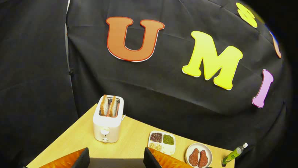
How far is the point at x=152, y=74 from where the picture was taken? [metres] Roughly 0.620 metres.
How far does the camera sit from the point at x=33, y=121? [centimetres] Roughly 44.4 centimetres.
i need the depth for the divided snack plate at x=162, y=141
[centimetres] Roughly 50.7 centimetres.
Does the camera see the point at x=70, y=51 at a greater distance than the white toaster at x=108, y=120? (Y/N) Y.
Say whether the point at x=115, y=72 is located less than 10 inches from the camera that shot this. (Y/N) N.
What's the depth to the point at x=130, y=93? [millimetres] Roughly 682 millimetres.
